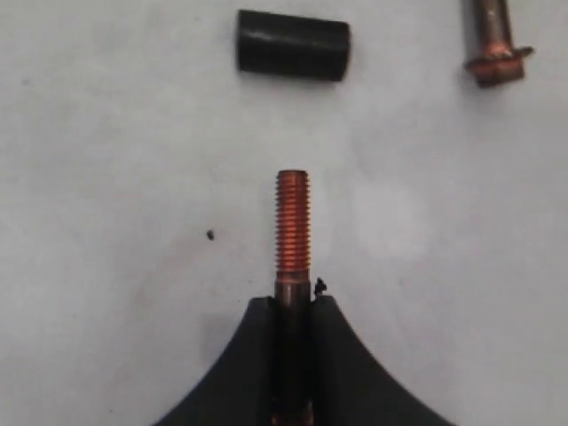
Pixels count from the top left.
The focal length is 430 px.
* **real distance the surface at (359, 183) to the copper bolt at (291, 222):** 0.058 m.
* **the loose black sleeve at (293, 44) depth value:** 0.127 m.
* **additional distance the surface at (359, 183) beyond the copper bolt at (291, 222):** 0.051 m.
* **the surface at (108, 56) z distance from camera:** 0.140 m.
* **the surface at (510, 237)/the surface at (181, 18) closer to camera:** The surface at (181, 18).
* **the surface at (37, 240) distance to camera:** 0.153 m.
